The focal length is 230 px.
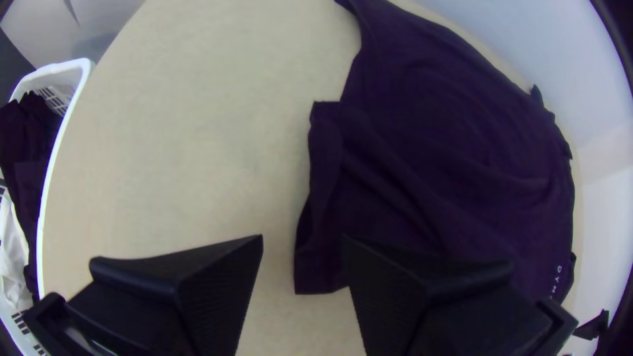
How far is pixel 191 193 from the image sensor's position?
0.150 m

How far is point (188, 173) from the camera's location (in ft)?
0.502

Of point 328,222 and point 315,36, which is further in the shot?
point 315,36

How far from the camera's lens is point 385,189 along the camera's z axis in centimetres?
15.6

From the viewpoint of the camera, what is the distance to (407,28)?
203 millimetres

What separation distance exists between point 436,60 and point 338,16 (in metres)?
0.123

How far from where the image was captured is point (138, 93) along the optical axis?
0.161m

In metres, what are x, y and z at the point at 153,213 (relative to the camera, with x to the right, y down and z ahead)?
(-0.110, 0.023, 0.143)

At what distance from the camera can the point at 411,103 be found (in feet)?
0.590

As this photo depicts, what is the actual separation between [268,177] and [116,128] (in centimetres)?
15.1

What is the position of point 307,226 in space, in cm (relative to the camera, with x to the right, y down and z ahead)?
(0.5, 3.0, 15.3)

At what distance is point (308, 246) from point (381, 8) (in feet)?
0.894

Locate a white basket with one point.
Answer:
[84,71]

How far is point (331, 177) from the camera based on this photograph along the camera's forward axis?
154 millimetres

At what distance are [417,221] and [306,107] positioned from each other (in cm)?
12.5

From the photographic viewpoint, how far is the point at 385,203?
0.158 m

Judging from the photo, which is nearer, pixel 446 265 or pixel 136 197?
pixel 446 265

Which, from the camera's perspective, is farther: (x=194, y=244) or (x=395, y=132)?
(x=395, y=132)
